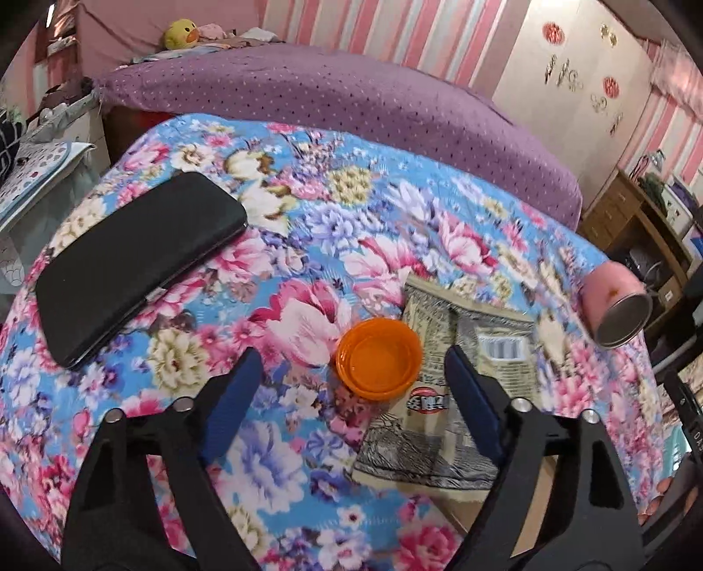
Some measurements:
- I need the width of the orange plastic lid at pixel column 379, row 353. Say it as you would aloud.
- Four centimetres.
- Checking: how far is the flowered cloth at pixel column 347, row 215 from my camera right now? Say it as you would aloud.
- Nineteen centimetres.
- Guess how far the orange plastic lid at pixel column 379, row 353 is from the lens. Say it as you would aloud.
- Twelve centimetres.
